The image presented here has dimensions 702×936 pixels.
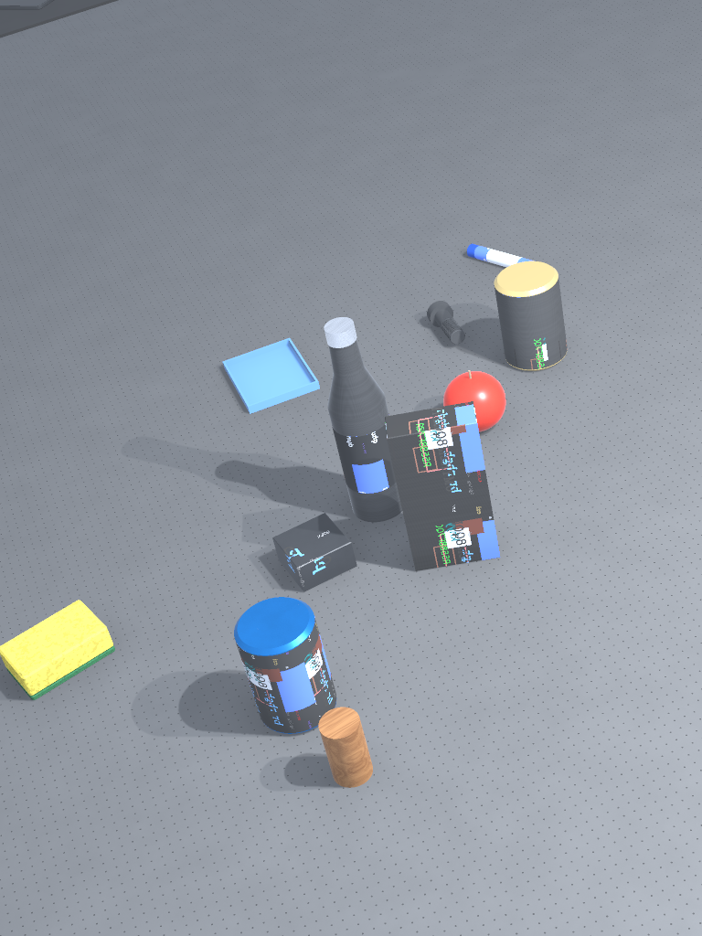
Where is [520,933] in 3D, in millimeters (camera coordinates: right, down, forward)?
(132, 362, 1165)

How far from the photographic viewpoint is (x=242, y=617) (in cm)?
135.0

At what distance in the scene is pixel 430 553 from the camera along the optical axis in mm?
1507

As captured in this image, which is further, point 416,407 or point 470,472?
point 416,407

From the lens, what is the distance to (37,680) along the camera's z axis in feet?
4.82

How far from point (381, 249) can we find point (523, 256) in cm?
20.4

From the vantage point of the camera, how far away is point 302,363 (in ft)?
6.11

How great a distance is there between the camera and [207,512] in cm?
166.5

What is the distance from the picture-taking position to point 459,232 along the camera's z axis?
2054 mm

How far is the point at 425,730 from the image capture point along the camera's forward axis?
134.9cm

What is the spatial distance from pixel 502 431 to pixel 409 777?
49.7 cm

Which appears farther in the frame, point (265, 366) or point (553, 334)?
point (265, 366)

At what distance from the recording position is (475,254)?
1977 mm

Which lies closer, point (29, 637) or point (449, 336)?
point (29, 637)

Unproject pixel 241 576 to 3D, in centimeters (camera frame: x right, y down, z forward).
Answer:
(-11.4, 11.3, 156.7)

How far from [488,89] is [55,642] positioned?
51.50 inches

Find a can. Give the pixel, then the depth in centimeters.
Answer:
[285, 664], 131.8 centimeters

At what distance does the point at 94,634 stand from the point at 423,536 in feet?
1.12

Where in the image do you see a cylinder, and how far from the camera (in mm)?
(345, 747), 1282 mm
